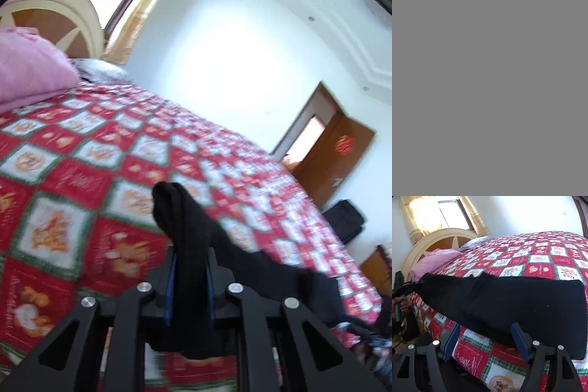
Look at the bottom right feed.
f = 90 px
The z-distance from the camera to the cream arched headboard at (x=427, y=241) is 91.7 cm.
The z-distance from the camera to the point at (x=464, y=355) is 15.1 cm.
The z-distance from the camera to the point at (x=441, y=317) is 25.9 cm.
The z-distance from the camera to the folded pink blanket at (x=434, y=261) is 74.3 cm.
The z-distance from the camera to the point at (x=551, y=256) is 28.5 cm.
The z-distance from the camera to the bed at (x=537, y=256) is 32.0 cm.
